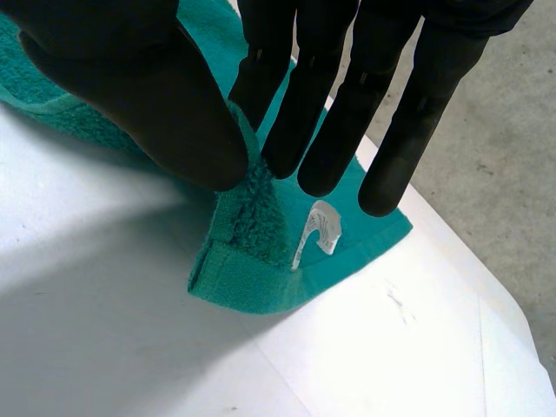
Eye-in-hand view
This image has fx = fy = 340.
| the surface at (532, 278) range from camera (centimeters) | 58 |
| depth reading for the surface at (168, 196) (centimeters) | 20 |
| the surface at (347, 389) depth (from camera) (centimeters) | 20 |
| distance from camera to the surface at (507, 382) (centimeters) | 34 |
